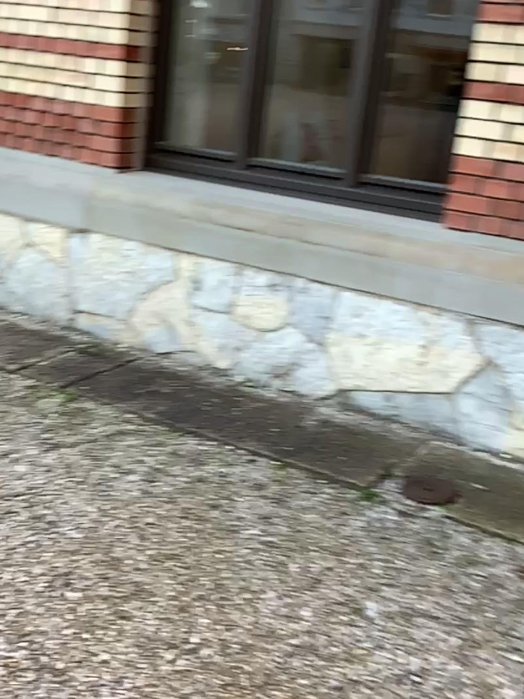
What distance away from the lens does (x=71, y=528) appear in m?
3.27

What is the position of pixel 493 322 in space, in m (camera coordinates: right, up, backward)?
(0.91, 0.11, -4.15)

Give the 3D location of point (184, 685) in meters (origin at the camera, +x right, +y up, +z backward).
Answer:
(-0.19, -0.83, -2.53)

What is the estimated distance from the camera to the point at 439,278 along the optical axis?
4.23 meters

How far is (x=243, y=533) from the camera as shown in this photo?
3376 millimetres

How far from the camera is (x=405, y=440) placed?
13.8 ft

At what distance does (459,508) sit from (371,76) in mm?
1966

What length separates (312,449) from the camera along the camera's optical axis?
4.06 metres

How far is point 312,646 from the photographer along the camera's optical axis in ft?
9.09

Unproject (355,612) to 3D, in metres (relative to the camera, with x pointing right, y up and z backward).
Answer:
(0.27, -0.75, -2.97)

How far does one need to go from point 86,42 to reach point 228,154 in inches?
34.9

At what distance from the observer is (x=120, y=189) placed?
498cm

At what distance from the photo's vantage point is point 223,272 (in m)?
4.76

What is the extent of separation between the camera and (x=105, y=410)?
4276 mm
